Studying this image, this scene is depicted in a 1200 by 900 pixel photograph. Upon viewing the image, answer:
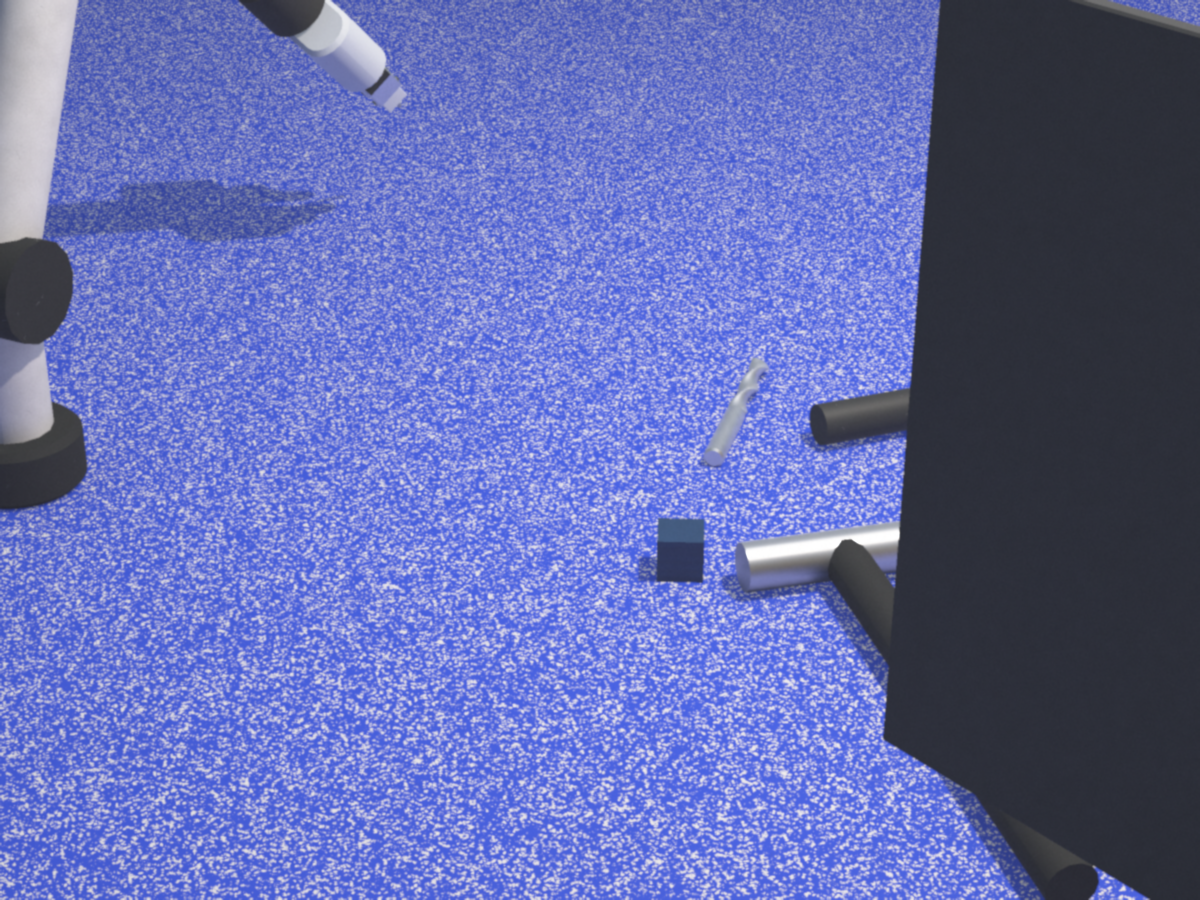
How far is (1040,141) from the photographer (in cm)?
75.9

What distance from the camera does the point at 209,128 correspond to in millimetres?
1796

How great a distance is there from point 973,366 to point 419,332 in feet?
2.288

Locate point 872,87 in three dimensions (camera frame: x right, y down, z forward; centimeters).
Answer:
(22.8, -30.4, 188.8)

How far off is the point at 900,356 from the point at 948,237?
0.634 m

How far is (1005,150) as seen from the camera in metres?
0.772

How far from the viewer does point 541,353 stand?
1437 mm

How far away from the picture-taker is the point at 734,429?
132.6 cm

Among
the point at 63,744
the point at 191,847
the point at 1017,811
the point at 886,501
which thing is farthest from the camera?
the point at 886,501

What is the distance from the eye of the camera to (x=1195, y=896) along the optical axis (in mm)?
813

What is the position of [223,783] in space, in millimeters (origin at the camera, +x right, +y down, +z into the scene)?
(-173, 153, 1037)

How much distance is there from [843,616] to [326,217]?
625mm

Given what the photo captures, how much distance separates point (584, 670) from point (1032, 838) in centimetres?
25.3

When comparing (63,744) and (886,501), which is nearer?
(63,744)

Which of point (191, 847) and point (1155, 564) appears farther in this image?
point (191, 847)

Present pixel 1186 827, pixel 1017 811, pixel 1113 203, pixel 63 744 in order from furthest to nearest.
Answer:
pixel 63 744, pixel 1017 811, pixel 1186 827, pixel 1113 203

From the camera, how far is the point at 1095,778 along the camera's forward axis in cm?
83.3

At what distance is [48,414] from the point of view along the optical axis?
49.76 inches

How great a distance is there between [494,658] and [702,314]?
427 millimetres

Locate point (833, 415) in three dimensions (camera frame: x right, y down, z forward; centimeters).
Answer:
(13.6, -2.0, 131.4)

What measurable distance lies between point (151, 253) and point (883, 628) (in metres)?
0.684

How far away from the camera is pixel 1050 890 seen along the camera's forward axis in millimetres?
951
